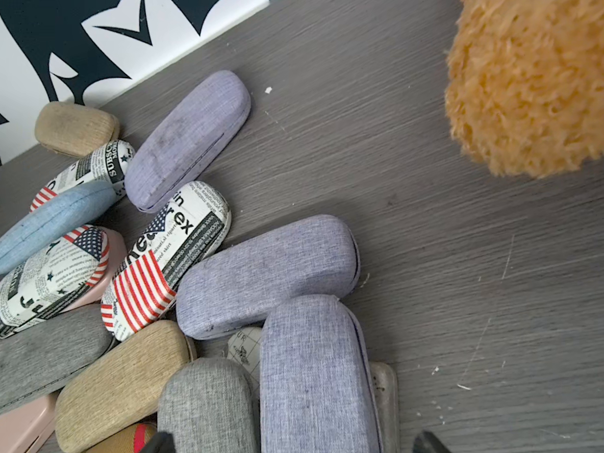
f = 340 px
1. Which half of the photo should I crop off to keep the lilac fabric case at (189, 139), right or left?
right
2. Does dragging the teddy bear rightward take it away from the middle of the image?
yes
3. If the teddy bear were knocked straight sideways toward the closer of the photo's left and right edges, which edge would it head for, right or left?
right
